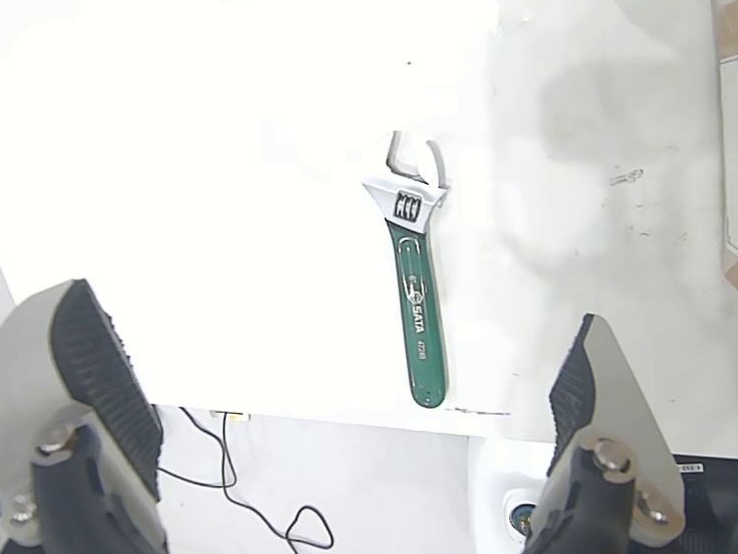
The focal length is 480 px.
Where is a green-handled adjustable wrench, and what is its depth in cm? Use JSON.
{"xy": [408, 198], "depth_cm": 23.5}
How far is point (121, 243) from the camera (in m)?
0.32
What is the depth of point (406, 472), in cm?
109.7
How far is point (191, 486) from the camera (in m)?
1.36
